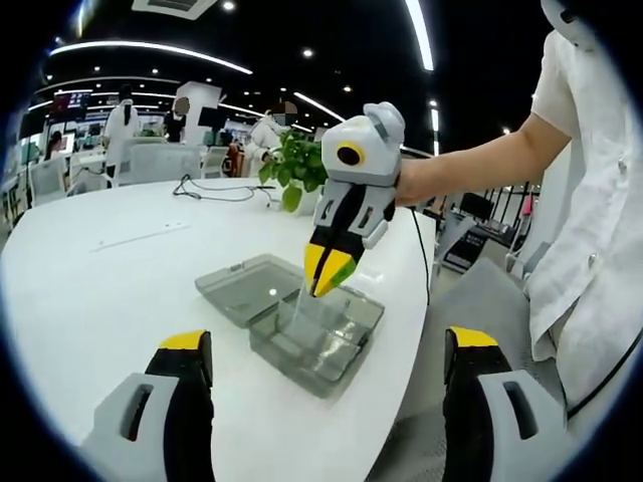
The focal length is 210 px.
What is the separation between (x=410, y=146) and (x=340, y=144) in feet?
18.231

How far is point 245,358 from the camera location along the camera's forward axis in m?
0.206

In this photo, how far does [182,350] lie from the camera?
6.5cm

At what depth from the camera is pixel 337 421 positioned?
157 mm

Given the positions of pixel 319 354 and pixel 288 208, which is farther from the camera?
pixel 288 208

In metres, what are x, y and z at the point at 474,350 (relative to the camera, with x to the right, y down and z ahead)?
(0.069, 0.051, 0.070)

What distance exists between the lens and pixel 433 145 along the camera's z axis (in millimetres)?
4502

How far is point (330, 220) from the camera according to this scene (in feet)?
0.720

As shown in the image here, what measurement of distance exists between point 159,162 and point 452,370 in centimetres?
125.7

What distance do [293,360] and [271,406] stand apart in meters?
0.059

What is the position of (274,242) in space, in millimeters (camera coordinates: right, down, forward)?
(-127, 6, 518)

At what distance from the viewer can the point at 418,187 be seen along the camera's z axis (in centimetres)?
23.5

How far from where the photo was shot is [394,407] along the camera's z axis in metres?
0.179

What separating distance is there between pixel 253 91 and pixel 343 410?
6.071 m

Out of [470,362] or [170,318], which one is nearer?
[470,362]

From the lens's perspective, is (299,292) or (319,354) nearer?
(319,354)

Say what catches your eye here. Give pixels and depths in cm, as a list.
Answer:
- box [347,336]: 28.2 cm

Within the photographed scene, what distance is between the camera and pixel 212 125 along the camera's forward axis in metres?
3.005
